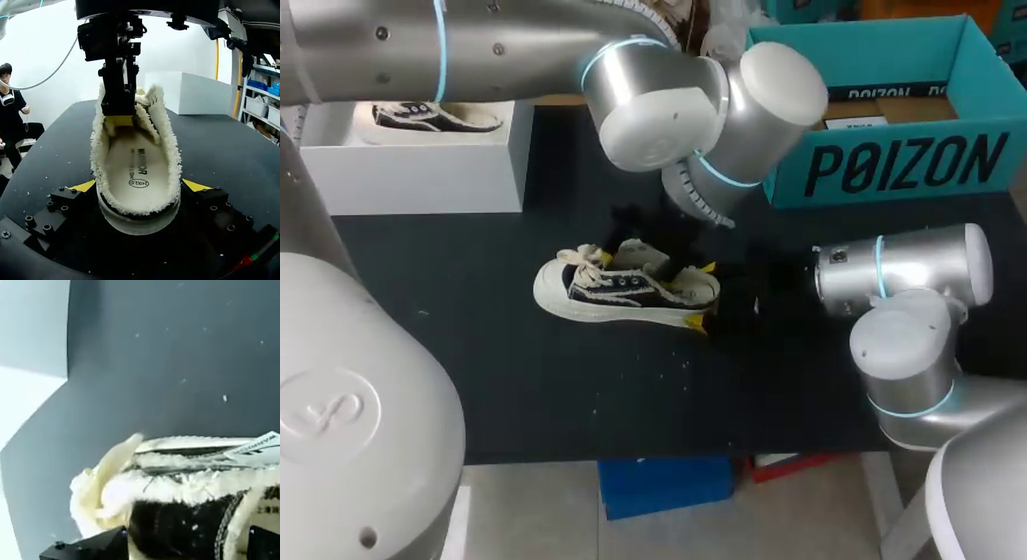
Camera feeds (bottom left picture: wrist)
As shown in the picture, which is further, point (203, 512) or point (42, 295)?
point (42, 295)

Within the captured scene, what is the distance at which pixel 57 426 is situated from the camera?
12.39 inches

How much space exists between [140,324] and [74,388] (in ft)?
0.396

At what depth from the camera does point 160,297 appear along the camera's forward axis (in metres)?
0.222

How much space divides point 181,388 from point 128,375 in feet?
0.216

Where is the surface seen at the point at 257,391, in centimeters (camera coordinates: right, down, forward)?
(8.5, -2.3, 15.2)

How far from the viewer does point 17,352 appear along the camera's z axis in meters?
0.250

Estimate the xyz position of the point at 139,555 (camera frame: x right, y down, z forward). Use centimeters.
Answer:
(-0.3, 7.7, 11.6)

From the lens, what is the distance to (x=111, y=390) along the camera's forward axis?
24.9 centimetres

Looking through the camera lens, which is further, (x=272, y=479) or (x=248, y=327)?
(x=248, y=327)

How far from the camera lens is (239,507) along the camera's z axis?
0.084 meters

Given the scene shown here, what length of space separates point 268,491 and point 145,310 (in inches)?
8.43

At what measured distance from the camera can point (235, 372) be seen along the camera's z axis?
16.5cm

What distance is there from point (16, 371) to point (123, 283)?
172mm

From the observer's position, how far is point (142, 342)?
22.8 cm

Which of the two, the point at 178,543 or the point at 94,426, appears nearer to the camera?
the point at 178,543

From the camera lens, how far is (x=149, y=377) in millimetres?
218

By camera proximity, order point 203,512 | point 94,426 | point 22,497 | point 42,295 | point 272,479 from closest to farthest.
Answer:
point 272,479
point 203,512
point 94,426
point 42,295
point 22,497

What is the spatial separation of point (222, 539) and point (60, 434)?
271 millimetres

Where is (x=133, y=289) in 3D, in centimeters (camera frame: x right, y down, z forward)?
(-1.7, -16.3, 25.2)

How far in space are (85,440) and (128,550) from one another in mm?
171

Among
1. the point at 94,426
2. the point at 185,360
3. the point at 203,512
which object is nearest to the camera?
the point at 203,512

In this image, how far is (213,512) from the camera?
9.3 centimetres
